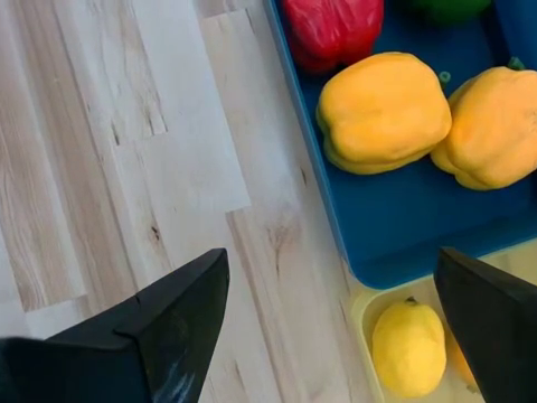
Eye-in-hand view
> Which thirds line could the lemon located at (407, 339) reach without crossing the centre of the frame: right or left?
right
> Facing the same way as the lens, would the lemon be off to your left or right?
right
